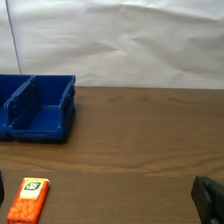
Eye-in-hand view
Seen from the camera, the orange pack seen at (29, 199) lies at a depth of 252mm.
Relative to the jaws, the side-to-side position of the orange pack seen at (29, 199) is 94mm to the left.
